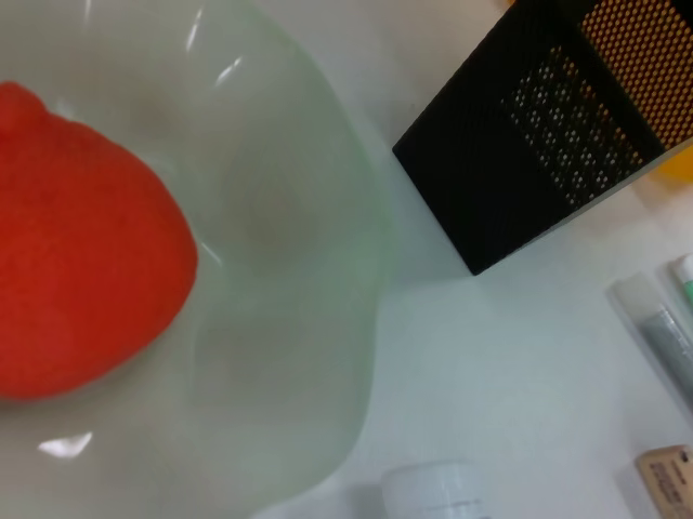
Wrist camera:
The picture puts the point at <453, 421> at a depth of 262 millimetres.
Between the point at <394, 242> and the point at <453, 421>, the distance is 78 millimetres.
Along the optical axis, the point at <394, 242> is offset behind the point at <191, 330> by 48 millimetres.
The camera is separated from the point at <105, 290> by 171 millimetres.
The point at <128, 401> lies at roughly 220 millimetres from the camera.
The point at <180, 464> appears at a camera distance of 217 millimetres.
